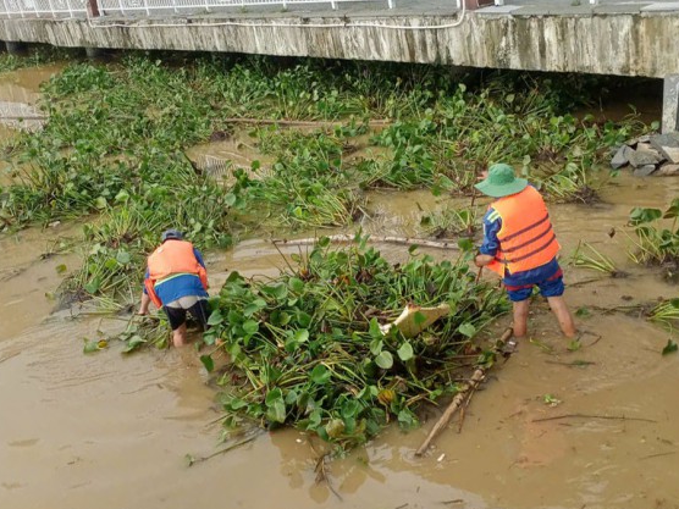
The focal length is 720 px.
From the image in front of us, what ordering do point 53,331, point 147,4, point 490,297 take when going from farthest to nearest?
point 147,4, point 53,331, point 490,297

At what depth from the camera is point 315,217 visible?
728 centimetres

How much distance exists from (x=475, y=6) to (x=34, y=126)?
9.24 metres

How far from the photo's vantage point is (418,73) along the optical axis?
10.2 metres

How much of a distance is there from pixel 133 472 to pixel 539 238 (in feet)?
9.33

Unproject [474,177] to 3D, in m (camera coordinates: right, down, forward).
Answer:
(1.39, -0.79, 7.44)

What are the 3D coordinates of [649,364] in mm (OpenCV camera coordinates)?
(1894, 673, 4425)

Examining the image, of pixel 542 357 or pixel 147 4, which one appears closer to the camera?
pixel 542 357

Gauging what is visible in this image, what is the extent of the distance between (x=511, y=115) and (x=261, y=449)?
554 centimetres

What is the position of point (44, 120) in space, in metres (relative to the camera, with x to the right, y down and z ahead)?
(-5.77, -2.63, 14.13)

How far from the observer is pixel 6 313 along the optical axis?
6.70 m

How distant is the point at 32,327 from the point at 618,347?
4792mm

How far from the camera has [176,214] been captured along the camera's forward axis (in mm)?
7696

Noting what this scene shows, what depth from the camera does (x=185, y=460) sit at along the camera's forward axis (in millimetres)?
4342

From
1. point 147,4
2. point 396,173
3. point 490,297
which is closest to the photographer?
point 490,297

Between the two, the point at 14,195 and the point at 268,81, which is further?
the point at 268,81

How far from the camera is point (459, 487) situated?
378 centimetres

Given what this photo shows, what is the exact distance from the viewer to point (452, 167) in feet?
25.5

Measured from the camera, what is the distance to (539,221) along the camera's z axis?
4475 mm

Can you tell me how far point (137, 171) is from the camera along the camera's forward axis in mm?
9410

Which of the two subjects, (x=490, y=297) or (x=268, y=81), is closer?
(x=490, y=297)

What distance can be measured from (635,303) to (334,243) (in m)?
2.78

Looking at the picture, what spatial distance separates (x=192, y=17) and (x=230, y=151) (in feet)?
14.2
